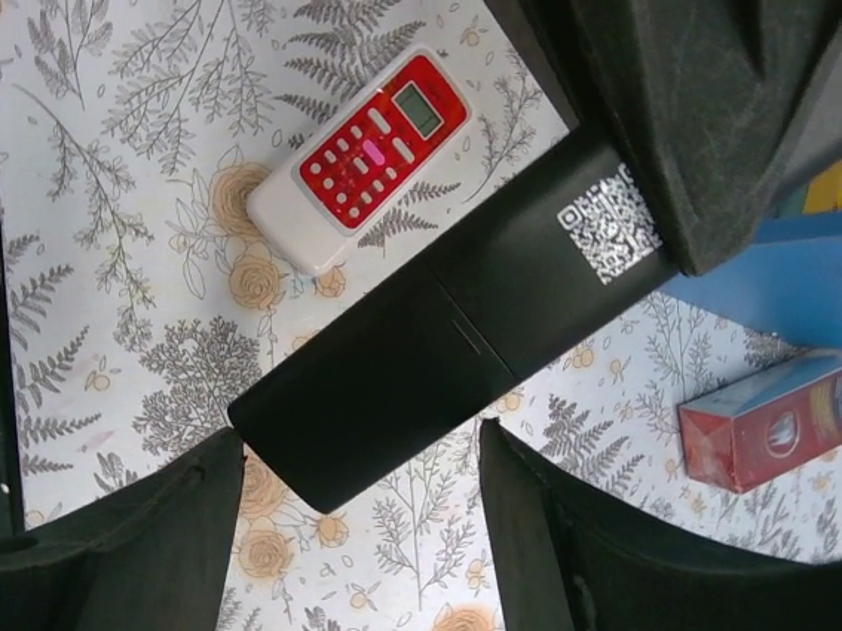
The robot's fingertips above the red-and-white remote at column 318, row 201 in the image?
no
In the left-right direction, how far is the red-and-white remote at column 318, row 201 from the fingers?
left: 2.4 cm
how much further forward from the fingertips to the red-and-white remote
16.8 cm
